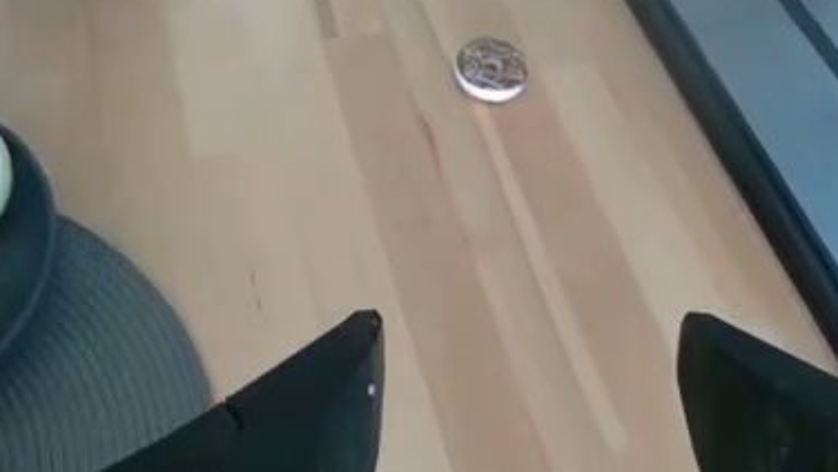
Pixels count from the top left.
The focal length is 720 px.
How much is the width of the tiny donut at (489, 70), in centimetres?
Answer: 5.2 cm wide.
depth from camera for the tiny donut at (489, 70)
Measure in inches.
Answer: I'd estimate 19.3 in.
